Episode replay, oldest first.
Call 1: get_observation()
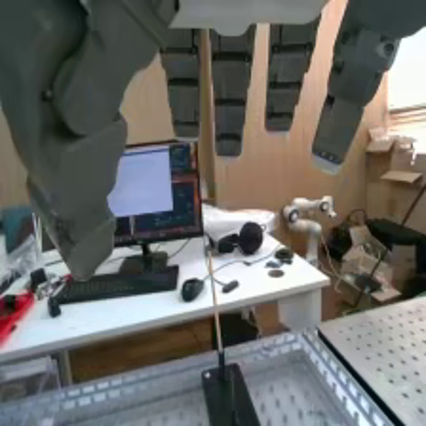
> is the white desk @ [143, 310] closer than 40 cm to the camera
Nope
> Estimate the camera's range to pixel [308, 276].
I'd say 90.6 cm.
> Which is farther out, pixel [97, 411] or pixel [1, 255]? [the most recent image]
Probably pixel [1, 255].
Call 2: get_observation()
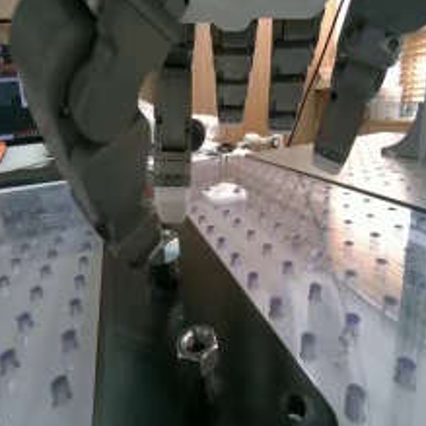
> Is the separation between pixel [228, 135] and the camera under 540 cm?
Yep
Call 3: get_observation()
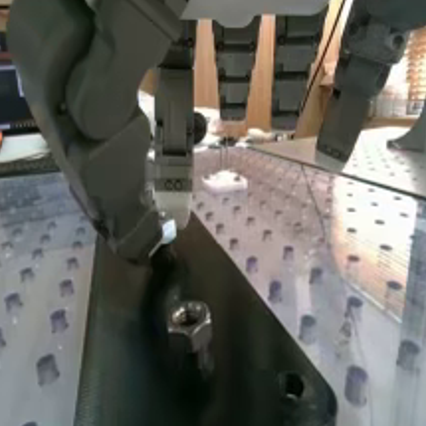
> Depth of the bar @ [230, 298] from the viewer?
It's about 11.3 cm away.
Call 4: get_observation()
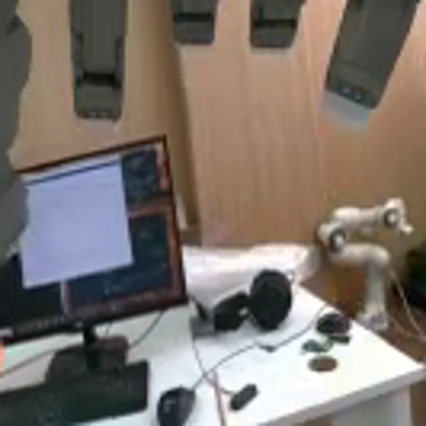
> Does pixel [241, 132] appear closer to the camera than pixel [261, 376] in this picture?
Nope
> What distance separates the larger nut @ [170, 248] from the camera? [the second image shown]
Around 14.2 cm.
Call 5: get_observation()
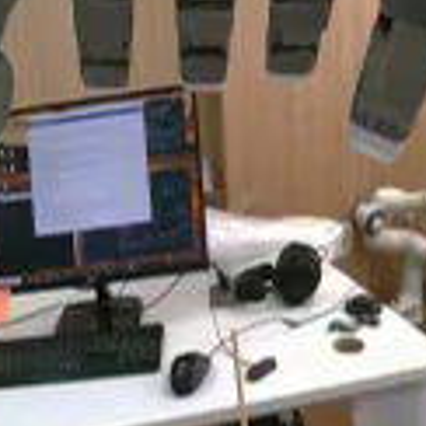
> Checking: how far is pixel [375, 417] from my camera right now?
Roughly 88.1 cm.
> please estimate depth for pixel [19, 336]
108.2 cm.
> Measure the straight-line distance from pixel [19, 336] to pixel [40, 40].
~182.2 cm
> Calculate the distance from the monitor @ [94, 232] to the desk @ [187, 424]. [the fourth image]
I'd say 43.6 cm.
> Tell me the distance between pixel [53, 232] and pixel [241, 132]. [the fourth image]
The distance is about 176.0 cm.
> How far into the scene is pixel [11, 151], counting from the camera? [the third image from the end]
That's 107.8 cm.
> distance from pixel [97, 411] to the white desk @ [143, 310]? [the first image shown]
39.0 cm
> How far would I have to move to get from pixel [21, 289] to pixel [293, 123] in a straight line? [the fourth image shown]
Around 205.9 cm.
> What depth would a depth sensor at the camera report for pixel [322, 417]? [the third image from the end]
7.0 cm, roughly.
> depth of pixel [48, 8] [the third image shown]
It's about 6.1 cm away.
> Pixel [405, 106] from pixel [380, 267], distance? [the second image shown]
My estimate is 293.6 cm.
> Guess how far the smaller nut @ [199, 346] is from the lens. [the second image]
I'd estimate 8.9 cm.
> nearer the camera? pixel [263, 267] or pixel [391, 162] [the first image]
Pixel [263, 267] is in front.
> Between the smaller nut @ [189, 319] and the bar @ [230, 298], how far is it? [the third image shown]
Roughly 3.1 cm.
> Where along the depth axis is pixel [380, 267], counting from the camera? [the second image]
Its depth is about 15.3 cm.
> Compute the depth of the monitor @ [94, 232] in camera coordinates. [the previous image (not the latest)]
Its depth is about 106.9 cm.
